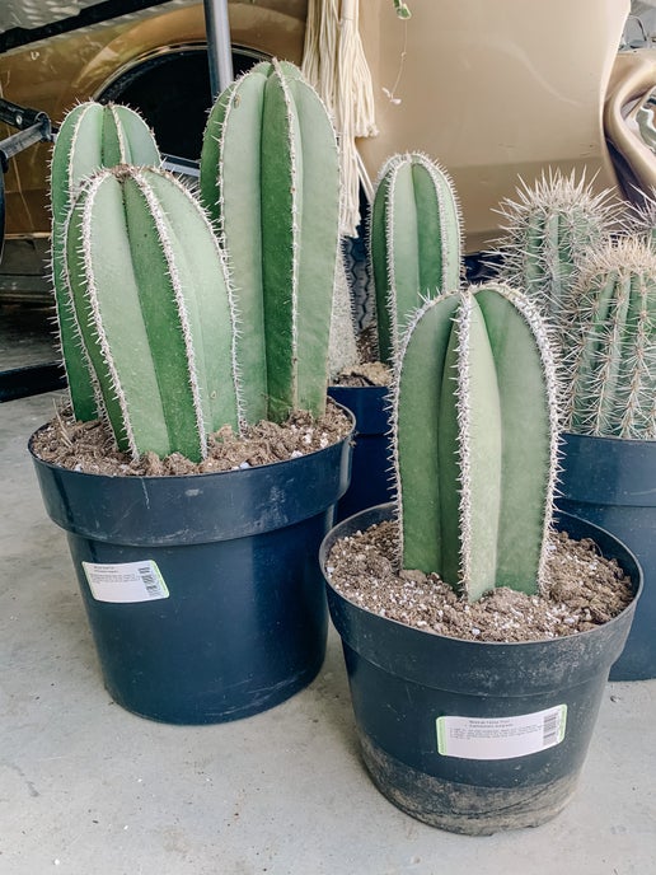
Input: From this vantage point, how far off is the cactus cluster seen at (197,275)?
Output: 85.6 centimetres.
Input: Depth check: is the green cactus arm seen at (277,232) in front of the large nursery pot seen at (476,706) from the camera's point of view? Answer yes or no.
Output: No.
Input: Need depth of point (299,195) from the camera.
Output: 92.5 centimetres.
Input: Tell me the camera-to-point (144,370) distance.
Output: 85.4 centimetres.
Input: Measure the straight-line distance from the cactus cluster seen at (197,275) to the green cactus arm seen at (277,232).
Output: 11.2 centimetres.
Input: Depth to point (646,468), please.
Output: 89.2 centimetres.
